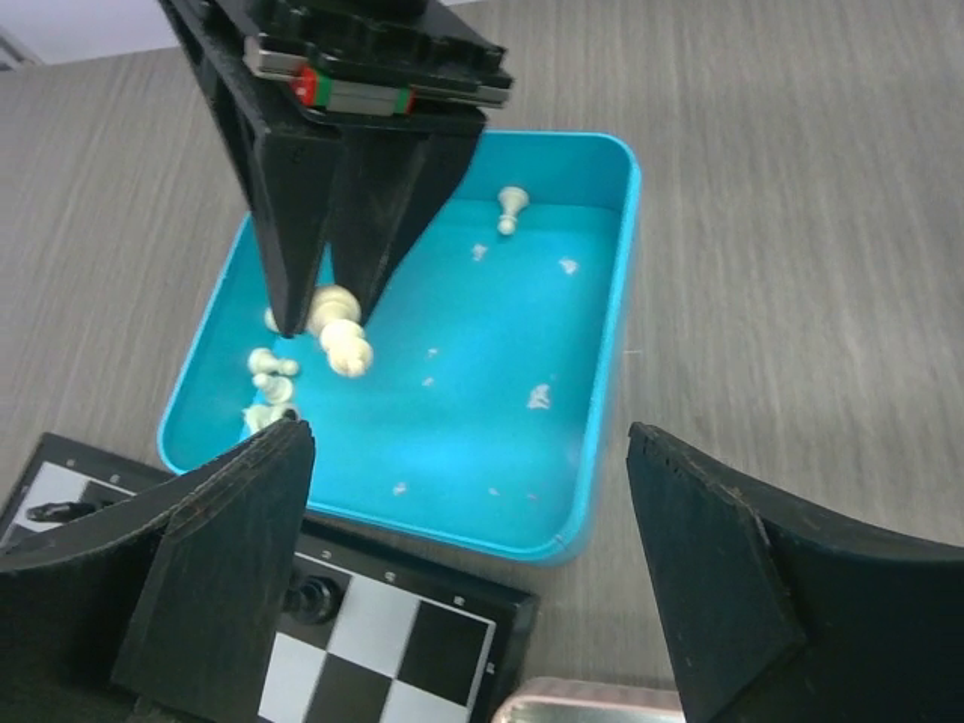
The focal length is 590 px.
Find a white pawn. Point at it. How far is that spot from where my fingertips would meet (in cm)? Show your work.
Where the fingertips would meet: pixel (470, 437), depth: about 14.9 cm
White pawn: pixel (514, 199), depth: about 31.1 cm
Ahead = object depth - fingertip depth = 31.1 - 14.9 = 16.2 cm
Right of the fingertips: about 2.0 cm
Down from the fingertips: about -10.5 cm
Distance = sqrt(ahead^2 + right^2 + down^2) = sqrt(16.2^2 + 2.0^2 + (-10.5)^2) = 19.4 cm
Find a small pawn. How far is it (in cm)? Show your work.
Location: (262, 362)
Edges: (247, 360), (297, 363)
Size in the image = sqrt((297 - 247)^2 + (363 - 360)^2) = 50 px
Actual size: about 2.6 cm
Depth = focal length * actual size / size in the image = 590 * 2.6 / 50 = 30.7 cm
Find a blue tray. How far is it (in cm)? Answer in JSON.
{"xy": [437, 448], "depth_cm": 28.3}
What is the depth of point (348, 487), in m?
0.28
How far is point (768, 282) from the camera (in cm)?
28.2
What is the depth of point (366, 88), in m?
0.15
